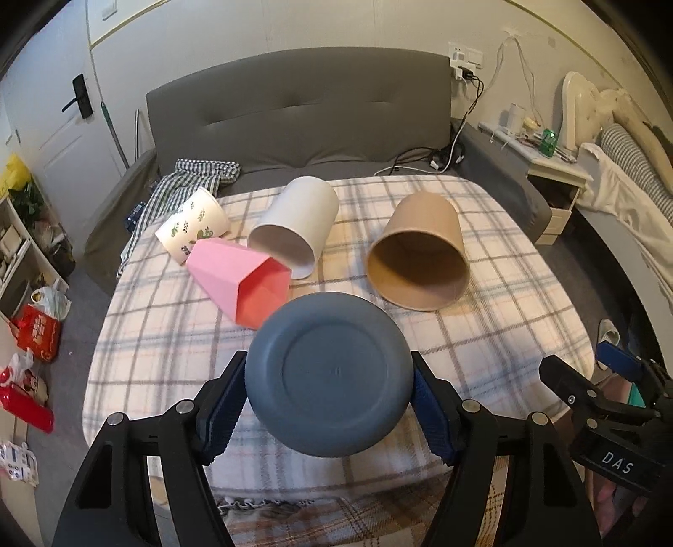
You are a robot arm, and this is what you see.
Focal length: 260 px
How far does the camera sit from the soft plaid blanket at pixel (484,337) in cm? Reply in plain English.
Somewhere near 20.7 centimetres.
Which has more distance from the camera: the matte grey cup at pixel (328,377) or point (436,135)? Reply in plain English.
point (436,135)
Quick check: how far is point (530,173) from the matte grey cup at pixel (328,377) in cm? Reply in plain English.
They're about 105.7 centimetres apart.
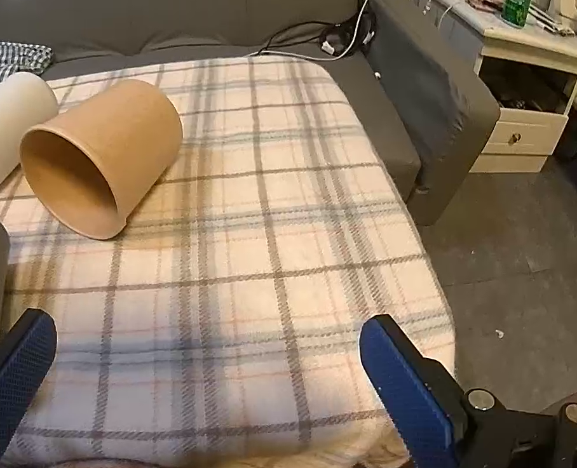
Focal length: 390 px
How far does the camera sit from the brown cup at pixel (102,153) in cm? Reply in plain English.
Somewhere near 19.3 centimetres.
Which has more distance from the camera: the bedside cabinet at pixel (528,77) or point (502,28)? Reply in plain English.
the bedside cabinet at pixel (528,77)
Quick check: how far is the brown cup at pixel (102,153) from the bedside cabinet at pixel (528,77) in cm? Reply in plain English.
They're about 137.5 centimetres apart.
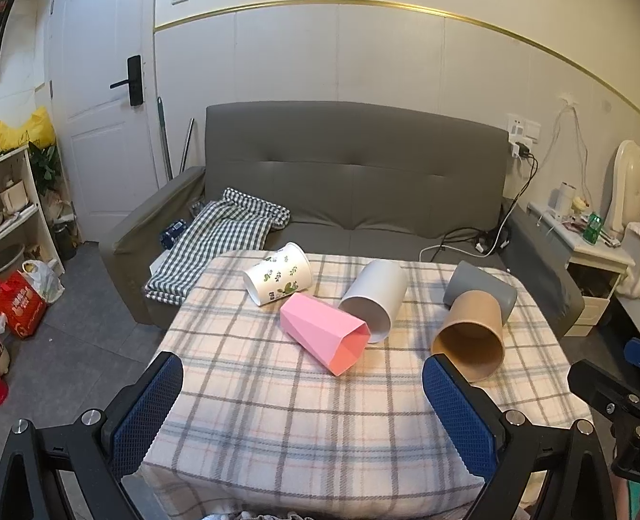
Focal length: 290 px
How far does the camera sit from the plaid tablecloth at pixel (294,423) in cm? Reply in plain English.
Somewhere near 25.9 centimetres.
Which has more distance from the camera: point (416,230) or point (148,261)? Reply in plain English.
point (416,230)
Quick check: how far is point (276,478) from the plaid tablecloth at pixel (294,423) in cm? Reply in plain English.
They're about 6.3 centimetres apart.
